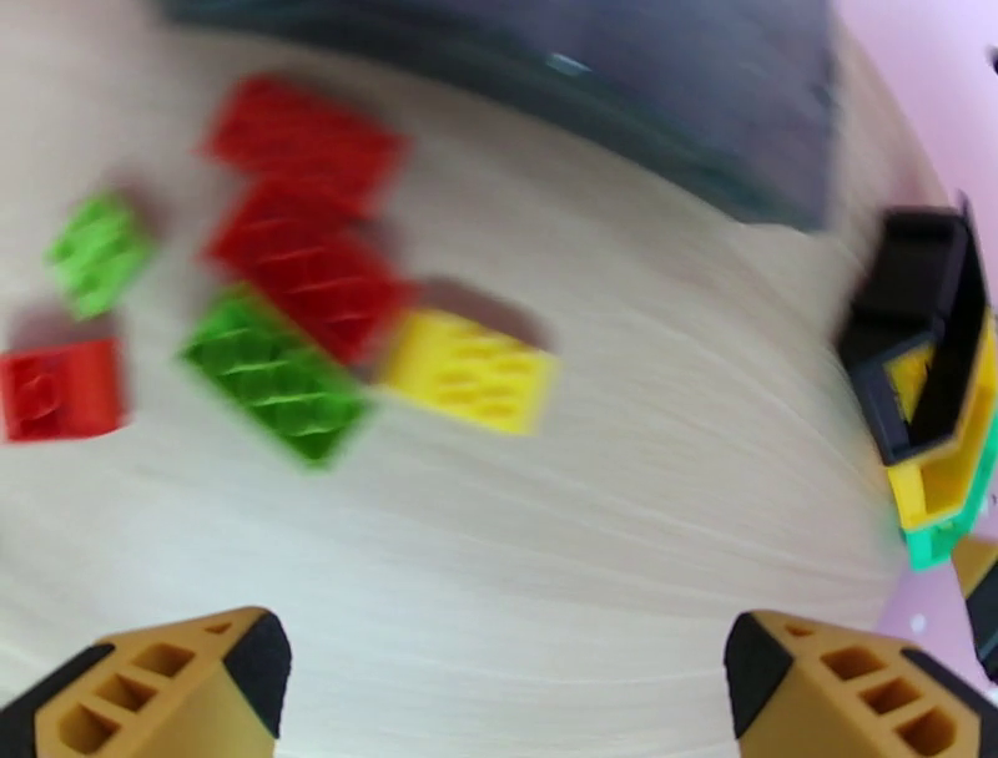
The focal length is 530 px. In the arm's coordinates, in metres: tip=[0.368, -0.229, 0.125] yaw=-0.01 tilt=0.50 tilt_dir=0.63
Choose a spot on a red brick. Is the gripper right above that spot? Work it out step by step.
Red brick: at (312, 267)
Going straight down, the gripper lands at: (383, 463)
Gap right in the image: about -0.025 m
Gap up in the image: about 0.074 m
Image right, in the arm's axes = (cos(yaw), sin(yaw)) = (cos(-0.01), sin(-0.01)) = (1.000, -0.010)
Image up, in the arm's axes = (-sin(yaw), cos(yaw)) = (0.010, 1.000)
Move = gap right * image right + gap up * image up = -0.025 * (1.000, -0.010) + 0.074 * (0.010, 1.000) = (-0.024, 0.074) m
Target = tip + move = (0.368, -0.229) + (-0.024, 0.074) = (0.344, -0.155) m
Distance to move = sqrt((-0.024)^2 + 0.074^2) = 0.078 m
Lined up (within 0.02 m)? 0.078 >= 0.02, so no
